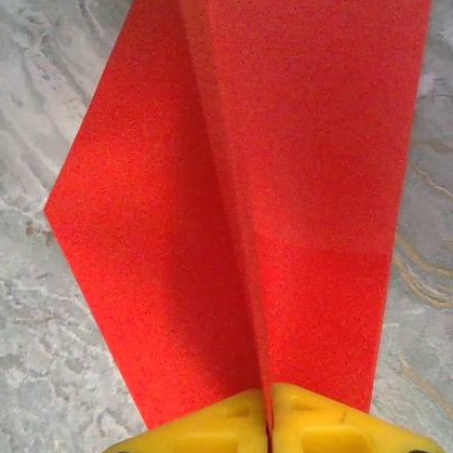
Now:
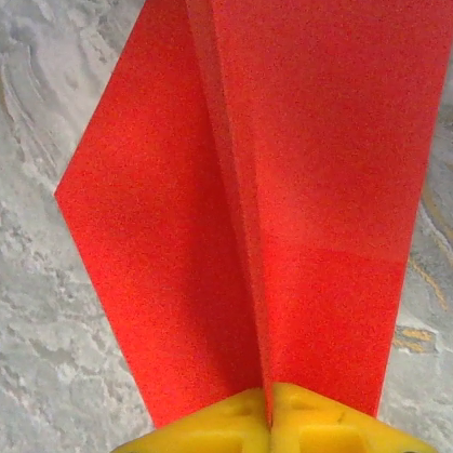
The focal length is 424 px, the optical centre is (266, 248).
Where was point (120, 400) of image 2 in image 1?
[67, 399]
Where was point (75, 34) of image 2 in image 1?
[19, 54]
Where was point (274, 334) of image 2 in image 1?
moved
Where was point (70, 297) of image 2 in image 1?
[18, 304]
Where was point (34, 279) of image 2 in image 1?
out of view
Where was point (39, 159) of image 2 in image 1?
out of view
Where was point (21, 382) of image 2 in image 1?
out of view
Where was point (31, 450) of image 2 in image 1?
out of view
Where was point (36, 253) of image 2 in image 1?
out of view
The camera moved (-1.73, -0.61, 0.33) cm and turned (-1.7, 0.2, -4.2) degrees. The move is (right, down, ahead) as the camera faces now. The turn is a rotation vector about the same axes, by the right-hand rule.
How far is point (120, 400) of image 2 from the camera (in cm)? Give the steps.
Match in image 1: (67, 399)
Lens distortion: small
Corrected for the turn = (67, 399) rotated by (1.7, -0.2, 4.2) degrees = (57, 370)
Disparity in x = 57 - 120 = -63 px
Pixels from centre = 57 - 266 = -209 px
Depth = (focal length · move right - pixels from centre · move ahead) / disparity = (424 · (-1.73) - (-209) · 0.33) / (-63) = (-733.52 - (-68.97)) / (-63) = -664.55 / (-63) = 10.5 cm
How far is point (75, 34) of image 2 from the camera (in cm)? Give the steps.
Match in image 1: (19, 54)
Lens distortion: small
Corrected for the turn = (19, 54) rotated by (1.7, -0.2, 4.2) degrees = (29, 20)
Disparity in x = 29 - 75 = -46 px
Pixels from centre = 29 - 266 = -237 px
Depth = (focal length · move right - pixels from centre · move ahead) / disparity = (424 · (-1.73) - (-237) · 0.33) / (-46) = (-733.52 - (-78.21)) / (-46) = -655.31 / (-46) = 14.2 cm
